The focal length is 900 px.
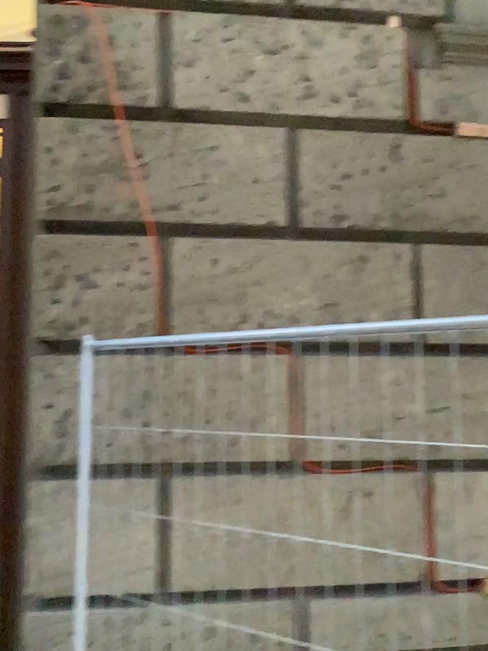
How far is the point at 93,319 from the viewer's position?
12.4 ft

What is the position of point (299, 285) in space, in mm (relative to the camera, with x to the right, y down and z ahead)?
(243, -174, 3893)

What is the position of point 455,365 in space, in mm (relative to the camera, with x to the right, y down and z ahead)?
(926, 174, 3951)

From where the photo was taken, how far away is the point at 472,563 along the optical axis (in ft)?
12.9

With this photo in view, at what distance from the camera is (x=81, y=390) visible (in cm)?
329

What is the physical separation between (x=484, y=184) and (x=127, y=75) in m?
1.68

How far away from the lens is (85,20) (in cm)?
382

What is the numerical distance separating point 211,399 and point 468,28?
6.90 ft

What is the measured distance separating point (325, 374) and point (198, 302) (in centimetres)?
61

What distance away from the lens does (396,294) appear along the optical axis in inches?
156

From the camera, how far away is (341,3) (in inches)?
159

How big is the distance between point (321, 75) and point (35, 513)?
8.07 feet

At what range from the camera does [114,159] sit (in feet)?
12.4

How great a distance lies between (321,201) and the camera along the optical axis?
396cm

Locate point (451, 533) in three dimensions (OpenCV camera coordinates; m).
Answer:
(0.89, 0.89, 3.90)

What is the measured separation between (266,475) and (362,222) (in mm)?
1195

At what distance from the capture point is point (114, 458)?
371 cm
